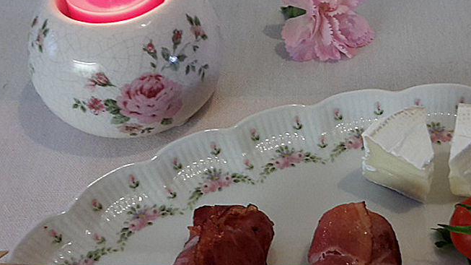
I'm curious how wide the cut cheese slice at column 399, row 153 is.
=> About 1.1 inches.
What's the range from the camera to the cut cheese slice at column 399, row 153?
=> That's 13.7 inches.
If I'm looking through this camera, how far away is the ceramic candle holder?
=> About 14.3 inches from the camera.
